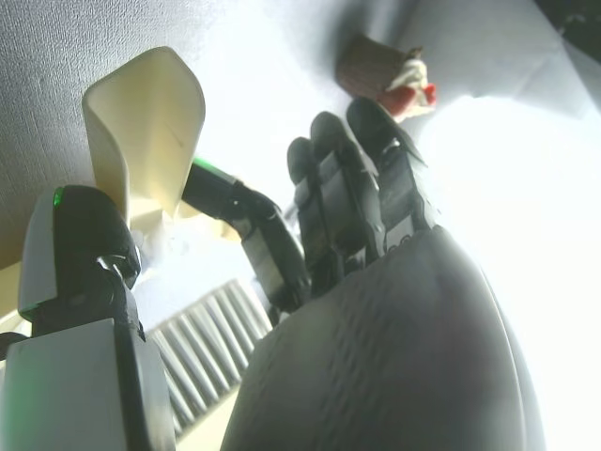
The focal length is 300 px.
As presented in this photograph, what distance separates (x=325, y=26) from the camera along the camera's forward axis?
20.1 cm

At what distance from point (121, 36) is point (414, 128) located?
0.953 feet

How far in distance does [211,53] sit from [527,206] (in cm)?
32.3

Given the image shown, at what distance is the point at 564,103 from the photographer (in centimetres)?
24.2

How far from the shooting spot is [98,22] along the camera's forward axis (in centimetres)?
10.4

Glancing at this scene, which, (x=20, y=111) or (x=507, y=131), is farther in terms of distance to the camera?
(x=507, y=131)

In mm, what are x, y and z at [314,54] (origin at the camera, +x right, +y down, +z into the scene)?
(-3, -125, 212)

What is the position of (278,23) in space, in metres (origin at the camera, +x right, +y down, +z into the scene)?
(-0.022, -0.117, 0.169)

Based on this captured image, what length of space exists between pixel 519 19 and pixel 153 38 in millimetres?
270

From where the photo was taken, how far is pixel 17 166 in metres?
0.113

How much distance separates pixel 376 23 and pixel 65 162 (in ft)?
0.781

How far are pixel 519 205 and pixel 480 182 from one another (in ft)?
0.149

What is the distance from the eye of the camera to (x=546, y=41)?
0.233 metres

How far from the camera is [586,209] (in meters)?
0.283

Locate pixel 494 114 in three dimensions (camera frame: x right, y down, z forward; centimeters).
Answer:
(16.0, -10.9, 27.6)

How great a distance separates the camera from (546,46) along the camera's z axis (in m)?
0.234

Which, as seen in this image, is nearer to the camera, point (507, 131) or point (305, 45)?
point (305, 45)

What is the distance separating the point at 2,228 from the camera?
12.3 cm

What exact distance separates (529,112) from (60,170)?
1.077 ft

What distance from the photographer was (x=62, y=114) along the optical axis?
0.115m

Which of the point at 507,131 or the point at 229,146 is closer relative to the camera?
the point at 229,146

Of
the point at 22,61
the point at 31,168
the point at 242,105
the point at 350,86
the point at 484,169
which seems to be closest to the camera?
the point at 22,61

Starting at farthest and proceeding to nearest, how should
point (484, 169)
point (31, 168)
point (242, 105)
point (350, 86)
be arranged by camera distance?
point (484, 169) > point (350, 86) > point (242, 105) > point (31, 168)
